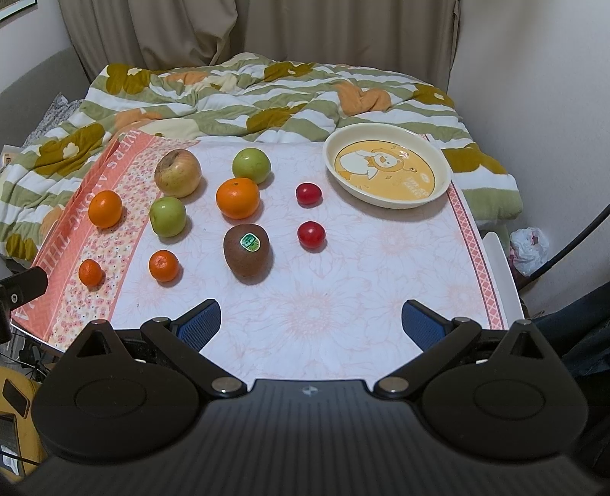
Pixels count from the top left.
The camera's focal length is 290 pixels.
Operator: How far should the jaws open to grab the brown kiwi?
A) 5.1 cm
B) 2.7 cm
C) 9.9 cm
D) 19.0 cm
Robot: A
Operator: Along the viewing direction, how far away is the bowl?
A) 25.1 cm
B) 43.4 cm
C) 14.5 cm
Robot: B
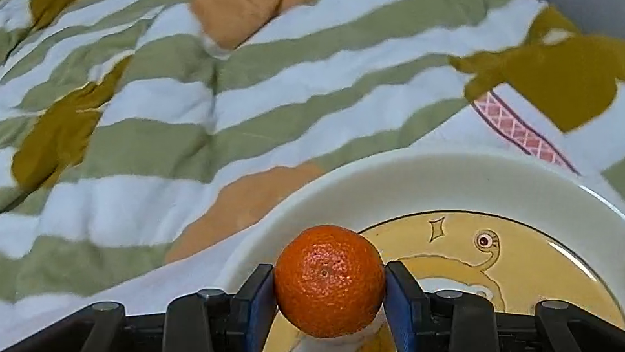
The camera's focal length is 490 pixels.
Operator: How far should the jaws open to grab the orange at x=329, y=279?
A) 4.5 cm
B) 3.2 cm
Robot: B
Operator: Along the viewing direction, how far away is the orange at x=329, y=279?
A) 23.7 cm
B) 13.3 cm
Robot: B
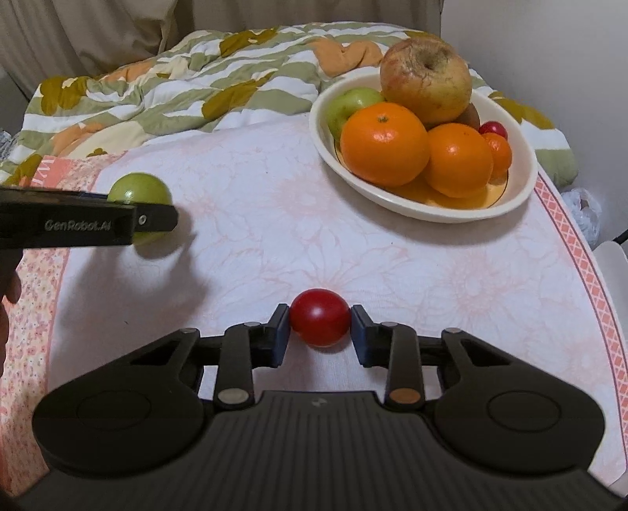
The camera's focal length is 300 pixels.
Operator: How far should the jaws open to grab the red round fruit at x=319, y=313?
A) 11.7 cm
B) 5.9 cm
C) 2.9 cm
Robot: C
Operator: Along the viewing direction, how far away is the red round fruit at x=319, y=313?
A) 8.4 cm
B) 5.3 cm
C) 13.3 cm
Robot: C
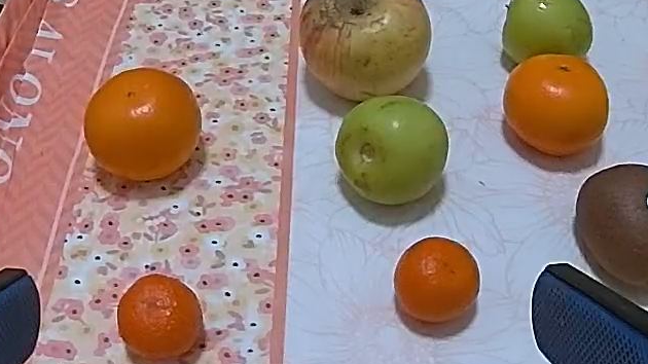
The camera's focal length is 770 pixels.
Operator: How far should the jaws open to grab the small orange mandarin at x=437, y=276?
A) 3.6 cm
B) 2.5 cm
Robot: A
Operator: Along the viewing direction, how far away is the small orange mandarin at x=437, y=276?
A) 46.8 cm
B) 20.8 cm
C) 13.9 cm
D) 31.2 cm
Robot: D
